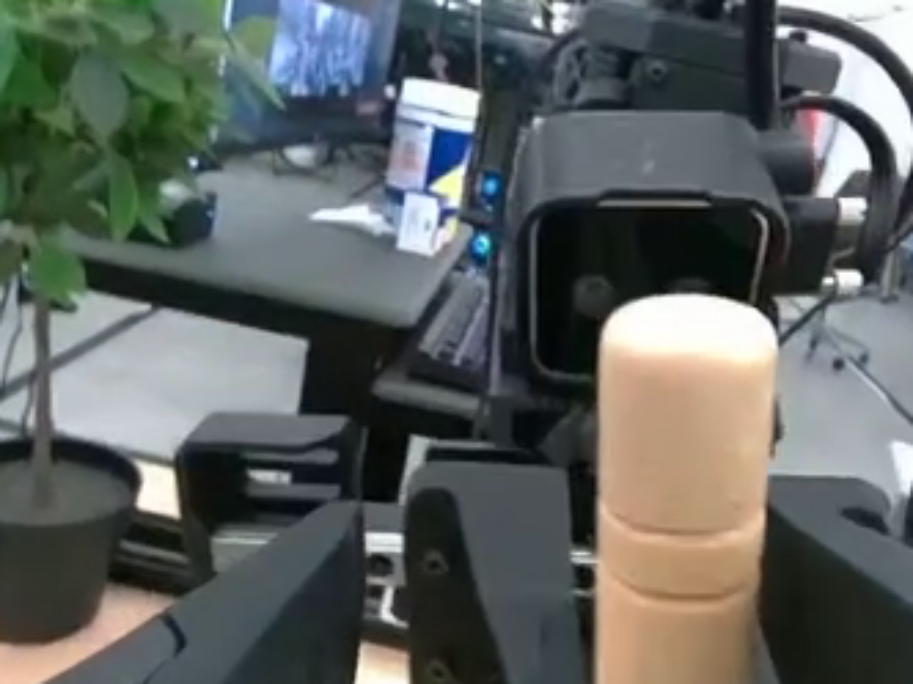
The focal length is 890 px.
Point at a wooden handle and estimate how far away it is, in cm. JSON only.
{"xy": [688, 344], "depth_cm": 8.0}
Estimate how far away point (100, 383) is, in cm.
300.8
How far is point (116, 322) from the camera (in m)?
3.552
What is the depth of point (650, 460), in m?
0.084
